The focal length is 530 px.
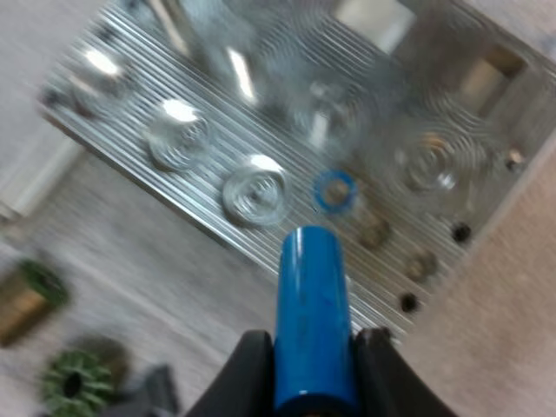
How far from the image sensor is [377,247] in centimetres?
28.4

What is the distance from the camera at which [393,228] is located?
285mm

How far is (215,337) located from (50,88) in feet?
0.58

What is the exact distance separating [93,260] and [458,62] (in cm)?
25.7

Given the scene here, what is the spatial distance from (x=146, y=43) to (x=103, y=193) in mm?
110

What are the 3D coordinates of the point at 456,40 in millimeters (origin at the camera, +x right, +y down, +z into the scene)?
(100, -103, 311)

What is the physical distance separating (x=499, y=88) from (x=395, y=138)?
0.230ft

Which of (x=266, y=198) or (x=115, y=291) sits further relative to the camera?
(x=115, y=291)

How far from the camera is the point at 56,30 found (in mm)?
365

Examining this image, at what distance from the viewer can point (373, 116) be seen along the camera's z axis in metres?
0.29

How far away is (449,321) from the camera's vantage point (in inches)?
13.25

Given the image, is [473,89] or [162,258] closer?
[473,89]

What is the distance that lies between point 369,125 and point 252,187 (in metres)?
0.07

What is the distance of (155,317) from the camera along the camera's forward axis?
1.125 ft

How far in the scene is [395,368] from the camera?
84mm

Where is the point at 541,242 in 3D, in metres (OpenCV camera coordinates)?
(0.163, 0.017, 0.339)

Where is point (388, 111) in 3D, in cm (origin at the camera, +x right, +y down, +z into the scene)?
(5.7, -5.8, 29.1)

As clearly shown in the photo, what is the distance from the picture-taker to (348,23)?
1.009ft

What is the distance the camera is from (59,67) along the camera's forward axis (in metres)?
0.29

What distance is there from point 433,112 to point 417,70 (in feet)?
0.10
